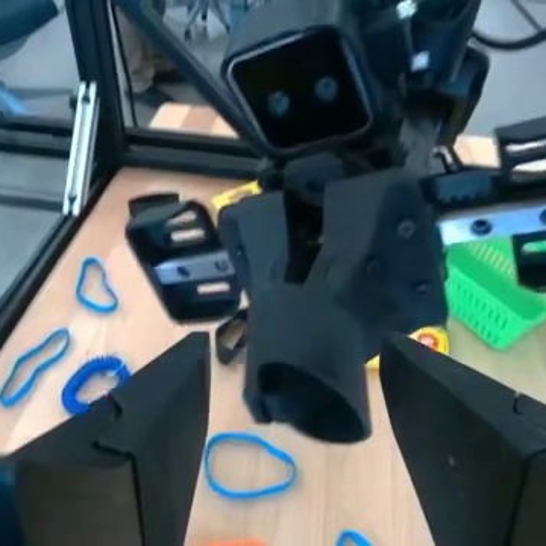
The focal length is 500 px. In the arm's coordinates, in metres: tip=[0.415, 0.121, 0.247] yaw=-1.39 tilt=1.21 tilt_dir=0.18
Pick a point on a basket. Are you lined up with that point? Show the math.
Basket: at (498, 308)
Going straight down, the gripper lands at: (297, 404)
Offset right in the picture ≈ 0.196 m
Offset up in the picture ≈ 0.222 m
Picture right, in the arm's axes = (cos(yaw), sin(yaw)) = (cos(-1.39), sin(-1.39)) = (0.180, -0.984)
Picture up, in the arm's axes = (-sin(yaw), cos(yaw)) = (0.984, 0.180)
Move = offset right × picture right + offset up × picture up = 0.196 × (0.180, -0.984) + 0.222 × (0.984, 0.180) = (0.254, -0.153) m
Target = tip + move = (0.415, 0.121) + (0.254, -0.153) = (0.669, -0.032) m
Length of the move = √(0.254² + (-0.153)²) = 0.297 m
Lined up (within 0.02 m)? 0.297 ≥ 0.02, so no
